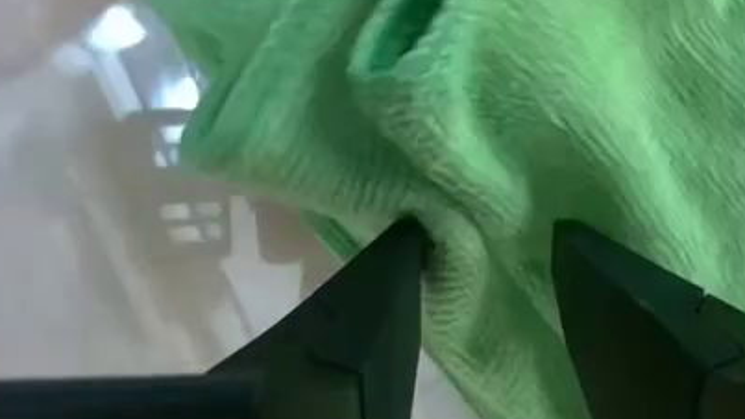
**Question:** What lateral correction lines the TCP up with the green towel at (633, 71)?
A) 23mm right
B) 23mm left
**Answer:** A)

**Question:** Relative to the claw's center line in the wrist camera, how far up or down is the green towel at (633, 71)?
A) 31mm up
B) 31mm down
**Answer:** A)

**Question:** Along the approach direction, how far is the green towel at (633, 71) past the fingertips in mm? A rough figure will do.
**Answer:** 7mm

